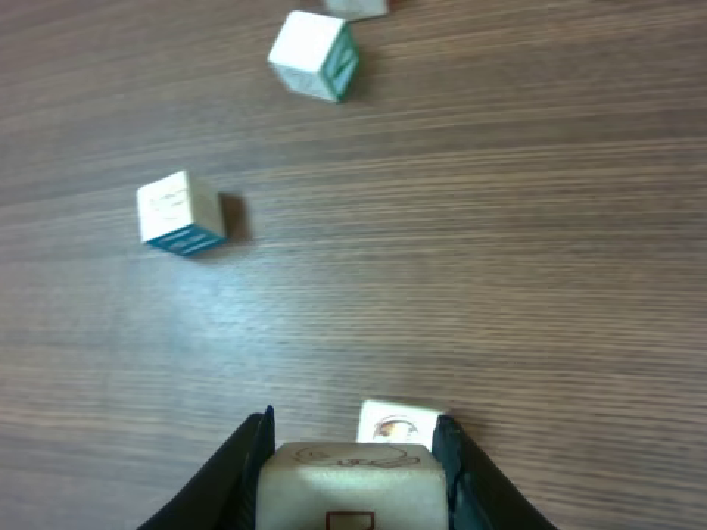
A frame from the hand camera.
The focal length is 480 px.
Input: How far is the lone cube at pixel (401,421) from where the picture was taken?
Output: It's roughly 7.1 inches from the lens.
Input: What's the camera depth reading for the spot at (701,61)?
Output: Roughly 8.2 inches.
Input: What's the z-distance of the spot at (87,211) from the camera?
Output: 11.5 inches or so.
Input: Which is further off, the spot at (95,340) or the spot at (77,37)?
Output: The farther one is the spot at (77,37).
Input: What distance is there between the spot at (72,100) and the spot at (87,211)?
Output: roughly 3.4 inches
Input: Find the depth of the spot at (682,351).
Output: Close to 7.3 inches.
